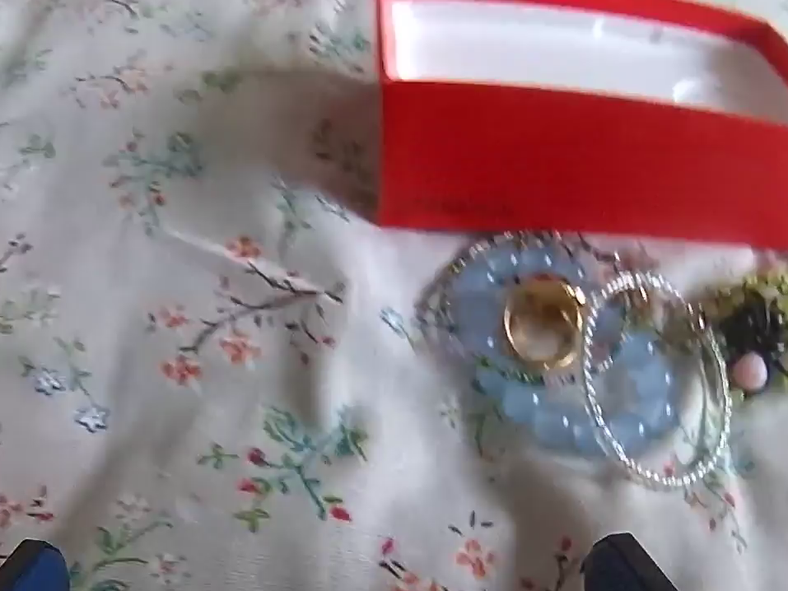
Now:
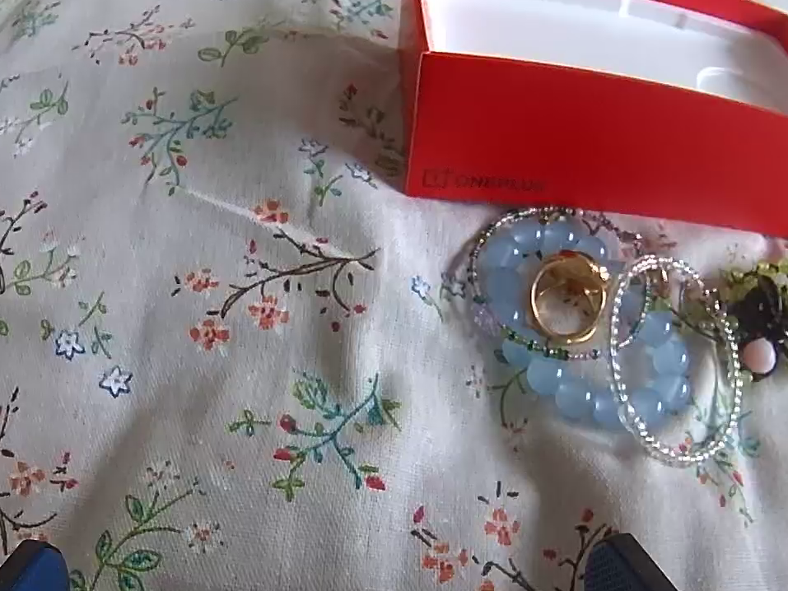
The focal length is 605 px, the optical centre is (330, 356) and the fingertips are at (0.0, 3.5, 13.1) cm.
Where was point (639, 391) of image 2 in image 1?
[621, 415]
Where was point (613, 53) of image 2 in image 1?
[586, 70]
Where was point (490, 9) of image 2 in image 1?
[461, 35]
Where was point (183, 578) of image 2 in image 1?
out of view
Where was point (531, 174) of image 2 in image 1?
[506, 198]
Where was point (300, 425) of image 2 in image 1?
[267, 458]
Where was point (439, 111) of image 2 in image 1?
[408, 139]
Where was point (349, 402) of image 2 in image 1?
[317, 435]
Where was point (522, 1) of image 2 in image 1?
[495, 26]
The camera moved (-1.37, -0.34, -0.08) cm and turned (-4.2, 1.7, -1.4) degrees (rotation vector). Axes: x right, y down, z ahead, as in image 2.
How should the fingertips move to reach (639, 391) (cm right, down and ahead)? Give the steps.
Match in image 1: (621, 415)
Lens distortion: too large to triangulate
Depth by eye ≈ 16.5 cm
Right of the camera ≈ 9.3 cm
Down from the camera ≈ 1.1 cm
From the fingertips = (right, down, depth) - fingertips = (9.3, 1.1, 16.5) - (0.0, 3.5, 13.1) = (9.3, -2.4, 3.4) cm
If I closed now, would that point be between the fingertips? no
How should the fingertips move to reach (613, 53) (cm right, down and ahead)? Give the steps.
Match in image 1: (586, 70)
Lens distortion: too large to triangulate
Depth by eye ≈ 18.5 cm
Right of the camera ≈ 10.4 cm
Down from the camera ≈ -11.2 cm
From the fingertips = (right, down, depth) - fingertips = (10.4, -11.2, 18.5) - (0.0, 3.5, 13.1) = (10.4, -14.7, 5.4) cm
If I closed now, would that point be between the fingertips? no
